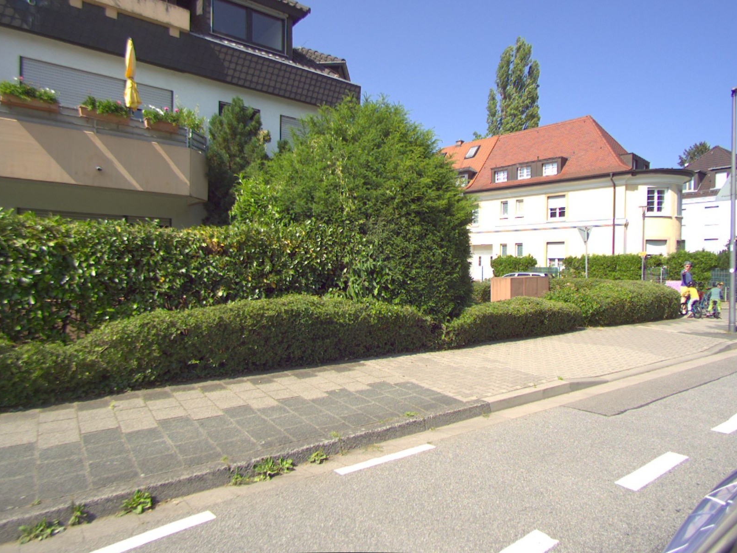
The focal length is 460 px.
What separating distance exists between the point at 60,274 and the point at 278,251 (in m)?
2.80

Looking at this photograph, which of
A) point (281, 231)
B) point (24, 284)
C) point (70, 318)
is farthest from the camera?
point (281, 231)

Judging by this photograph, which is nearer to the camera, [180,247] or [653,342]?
[180,247]

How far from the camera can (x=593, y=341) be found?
30.4 ft

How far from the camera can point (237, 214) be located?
821 centimetres

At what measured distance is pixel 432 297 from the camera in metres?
7.80

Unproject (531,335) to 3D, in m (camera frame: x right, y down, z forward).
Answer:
(3.31, 1.16, 9.46)

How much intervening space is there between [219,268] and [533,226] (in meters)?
30.0

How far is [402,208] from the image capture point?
7.64 meters

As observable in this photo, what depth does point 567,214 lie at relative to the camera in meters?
31.1

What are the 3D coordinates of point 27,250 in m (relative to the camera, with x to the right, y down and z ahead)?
(-3.87, -0.28, 5.06)

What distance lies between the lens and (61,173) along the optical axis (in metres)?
7.52

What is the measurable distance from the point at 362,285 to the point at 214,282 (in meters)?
2.30

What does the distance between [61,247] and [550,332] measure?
8955mm

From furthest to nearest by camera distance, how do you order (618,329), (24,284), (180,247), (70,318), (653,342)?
1. (618,329)
2. (653,342)
3. (180,247)
4. (70,318)
5. (24,284)

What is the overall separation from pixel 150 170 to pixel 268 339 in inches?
173

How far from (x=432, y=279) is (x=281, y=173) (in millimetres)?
3152

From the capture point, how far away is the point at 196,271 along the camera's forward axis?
6.16m

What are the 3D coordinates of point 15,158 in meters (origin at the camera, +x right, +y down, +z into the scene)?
(-5.67, -1.83, 7.13)

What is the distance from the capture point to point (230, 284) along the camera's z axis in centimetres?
647

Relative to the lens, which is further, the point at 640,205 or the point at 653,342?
the point at 640,205

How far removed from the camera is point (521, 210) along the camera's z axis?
111 feet

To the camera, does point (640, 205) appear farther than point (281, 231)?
Yes
